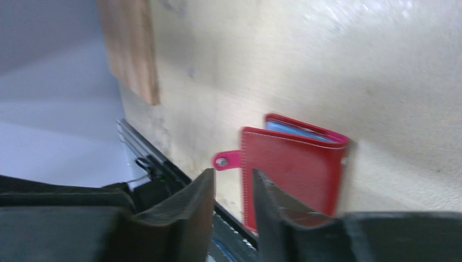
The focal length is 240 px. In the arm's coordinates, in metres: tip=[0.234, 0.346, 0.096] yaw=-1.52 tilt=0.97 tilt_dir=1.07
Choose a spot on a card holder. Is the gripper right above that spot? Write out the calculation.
Card holder: at (299, 154)
Going straight down, the gripper lands at: (290, 152)
Error right in the picture ≈ 0.006 m
Error up in the picture ≈ 0.001 m
Picture right, in the arm's axes = (cos(yaw), sin(yaw)) = (cos(-1.52), sin(-1.52)) = (0.051, -0.999)
Picture up, in the arm's axes = (-sin(yaw), cos(yaw)) = (0.999, 0.051)
Move = error right × picture right + error up × picture up = 0.006 × (0.051, -0.999) + 0.001 × (0.999, 0.051) = (0.001, -0.006) m
Target = tip + move = (0.234, 0.346) + (0.001, -0.006) = (0.235, 0.340) m
Length of the move = √(0.001² + (-0.006)²) = 0.006 m
Lined up (within 0.02 m)? 0.006 < 0.02, so yes
